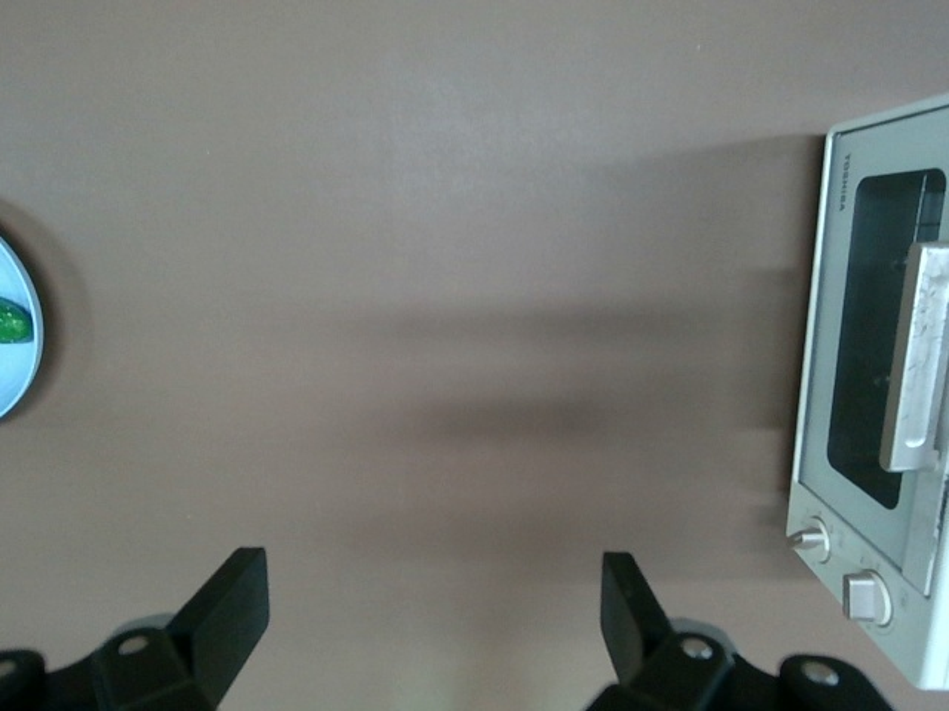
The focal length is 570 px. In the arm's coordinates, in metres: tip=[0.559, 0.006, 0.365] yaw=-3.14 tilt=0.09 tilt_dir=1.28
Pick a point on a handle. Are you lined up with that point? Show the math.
Handle: pixel (918, 356)
Going straight down, the gripper lands at: (483, 326)
Offset right in the picture ≈ 0.252 m
Offset up in the picture ≈ 0.013 m (as if seen from straight overhead; perspective puts the point's pixel below the landing spot)
Picture right, in the arm's axes = (cos(yaw), sin(yaw)) = (cos(-3.14), sin(-3.14)) = (-1.000, -0.002)
Picture up, in the arm's axes = (-sin(yaw), cos(yaw)) = (0.002, -1.000)
Move = offset right * picture right + offset up * picture up = 0.252 * (-1.000, -0.002) + 0.013 * (0.002, -1.000) = (-0.252, -0.014) m
New position = tip + move = (0.559, 0.006) + (-0.252, -0.014) = (0.307, -0.008) m
Distance to move = sqrt((-0.252)^2 + (-0.014)^2) = 0.252 m
Lined up (within 0.02 m)? 0.252 >= 0.02, so no
